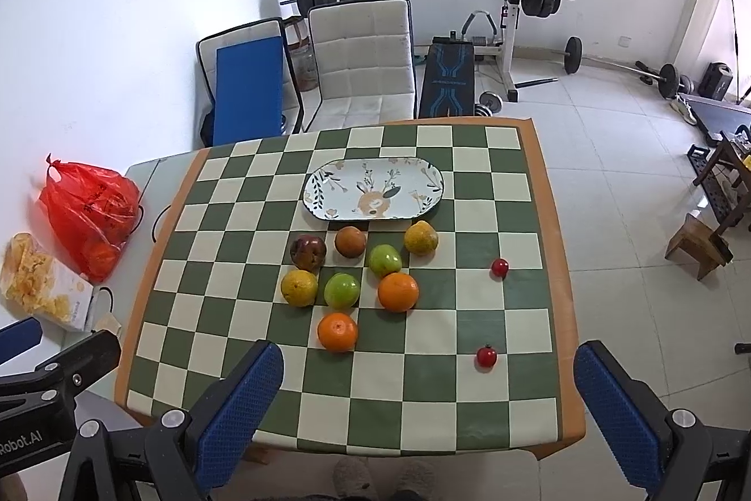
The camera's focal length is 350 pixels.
Query: Would a negative result for the width of the oval patterned plate at pixel (x=384, y=188) minus the width of the smaller orange at pixel (x=397, y=291) indicate a calculation mistake?
Result: Yes.
Query: A snug case is made for the oval patterned plate at pixel (x=384, y=188) and another for the smaller orange at pixel (x=397, y=291). Which case should the gripper reach for to store the smaller orange at pixel (x=397, y=291), the smaller box or the bigger box?
Result: The smaller box.
